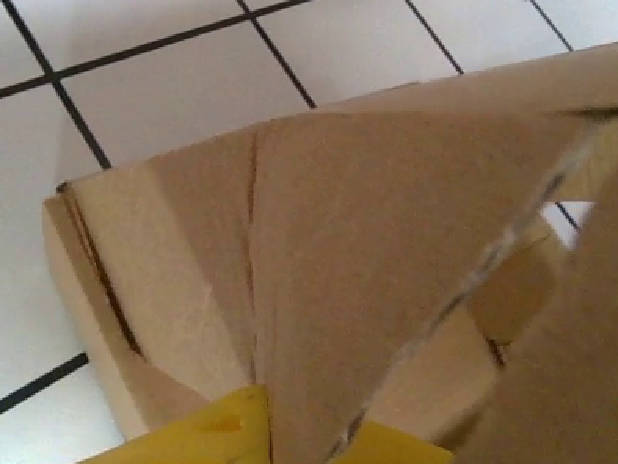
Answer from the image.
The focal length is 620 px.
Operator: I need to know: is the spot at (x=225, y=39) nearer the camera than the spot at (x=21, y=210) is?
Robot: nope
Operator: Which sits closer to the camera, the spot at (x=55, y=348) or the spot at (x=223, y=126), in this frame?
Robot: the spot at (x=55, y=348)
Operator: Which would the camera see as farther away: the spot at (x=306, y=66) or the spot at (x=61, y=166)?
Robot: the spot at (x=306, y=66)
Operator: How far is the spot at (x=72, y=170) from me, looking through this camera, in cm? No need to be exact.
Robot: roughly 22 cm
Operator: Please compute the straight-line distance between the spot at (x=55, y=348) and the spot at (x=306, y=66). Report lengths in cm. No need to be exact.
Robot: roughly 17 cm
